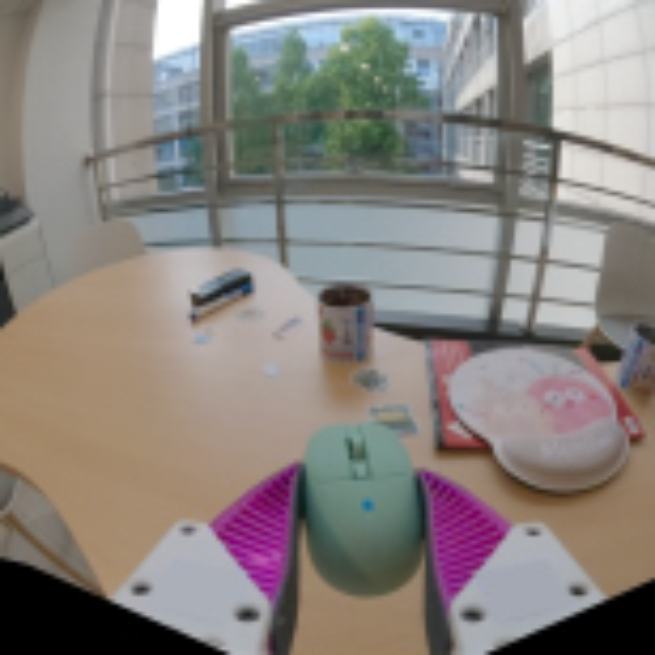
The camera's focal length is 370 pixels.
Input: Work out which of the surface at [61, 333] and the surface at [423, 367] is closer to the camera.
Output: the surface at [423, 367]
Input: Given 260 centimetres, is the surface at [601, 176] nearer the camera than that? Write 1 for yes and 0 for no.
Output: 1
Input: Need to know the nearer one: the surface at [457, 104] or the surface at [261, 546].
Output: the surface at [261, 546]
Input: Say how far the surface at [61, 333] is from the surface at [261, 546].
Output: approximately 76 centimetres
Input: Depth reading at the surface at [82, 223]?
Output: approximately 194 centimetres
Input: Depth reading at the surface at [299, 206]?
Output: approximately 178 centimetres
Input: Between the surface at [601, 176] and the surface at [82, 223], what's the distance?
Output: approximately 296 centimetres
